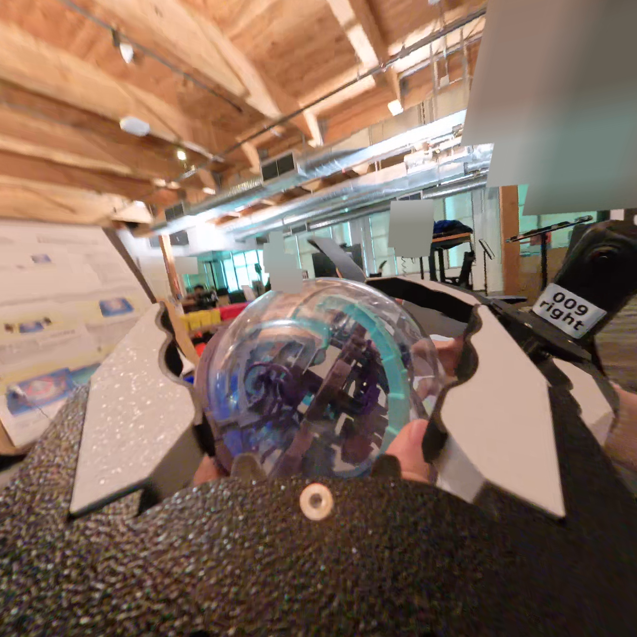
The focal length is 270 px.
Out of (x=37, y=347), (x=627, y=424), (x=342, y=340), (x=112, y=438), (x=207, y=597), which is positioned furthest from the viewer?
(x=37, y=347)

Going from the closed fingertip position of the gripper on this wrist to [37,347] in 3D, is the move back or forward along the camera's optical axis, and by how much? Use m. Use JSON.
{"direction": "forward", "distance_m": 0.301}

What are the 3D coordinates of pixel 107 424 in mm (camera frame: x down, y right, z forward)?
(27, -54, 68)

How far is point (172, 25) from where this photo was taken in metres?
2.172

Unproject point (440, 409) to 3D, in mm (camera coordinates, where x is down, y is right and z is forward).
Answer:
(25, 33, 73)

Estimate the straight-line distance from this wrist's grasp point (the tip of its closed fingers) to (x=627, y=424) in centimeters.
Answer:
30.4

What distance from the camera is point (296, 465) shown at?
0.430 ft

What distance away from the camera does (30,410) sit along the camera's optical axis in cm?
40.6

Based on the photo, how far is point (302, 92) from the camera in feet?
11.681

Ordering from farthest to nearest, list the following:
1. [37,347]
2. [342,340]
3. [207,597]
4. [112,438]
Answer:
[37,347]
[342,340]
[112,438]
[207,597]

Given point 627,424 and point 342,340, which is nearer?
point 342,340

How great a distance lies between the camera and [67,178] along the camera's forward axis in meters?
4.476

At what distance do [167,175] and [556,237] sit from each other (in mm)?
6114

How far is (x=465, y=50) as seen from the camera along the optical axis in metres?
2.891

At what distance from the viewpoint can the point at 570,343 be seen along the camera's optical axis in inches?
7.70

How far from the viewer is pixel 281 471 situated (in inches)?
5.15

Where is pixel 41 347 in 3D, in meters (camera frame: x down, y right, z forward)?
(0.049, -0.473, 0.457)

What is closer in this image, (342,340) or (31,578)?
(31,578)

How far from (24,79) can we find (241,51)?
6.488 ft

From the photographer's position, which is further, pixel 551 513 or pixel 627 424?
pixel 627 424

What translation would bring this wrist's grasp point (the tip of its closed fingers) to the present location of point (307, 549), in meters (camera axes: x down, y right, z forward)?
(0.053, -0.002, -0.108)

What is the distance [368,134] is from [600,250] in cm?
408.6

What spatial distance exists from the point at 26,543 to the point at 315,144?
16.347 ft

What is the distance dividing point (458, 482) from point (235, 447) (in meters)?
0.109

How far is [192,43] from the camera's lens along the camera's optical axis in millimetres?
2325

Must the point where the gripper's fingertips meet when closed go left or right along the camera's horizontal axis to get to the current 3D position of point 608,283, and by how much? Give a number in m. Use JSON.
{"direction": "right", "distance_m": 0.200}

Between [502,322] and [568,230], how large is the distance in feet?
14.819
